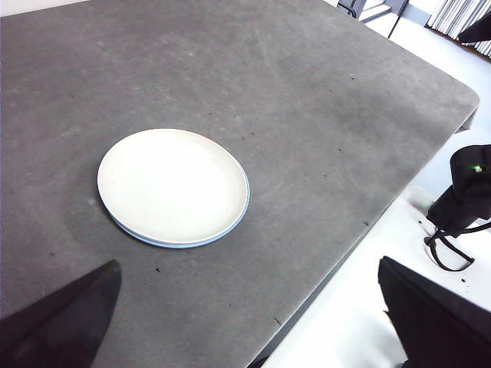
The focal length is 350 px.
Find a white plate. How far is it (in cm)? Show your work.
Location: (174, 189)
Edges: (98, 188), (248, 188)
Size in pixels = 248 − 98 = 150 px
Real size ≈ 21.0 cm
Distance = focal length × real size ÷ size in pixels = 350 × 21.0 ÷ 150 = 49.0 cm
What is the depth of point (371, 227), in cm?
54.5
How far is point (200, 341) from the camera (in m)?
0.390
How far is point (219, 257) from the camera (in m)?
0.460
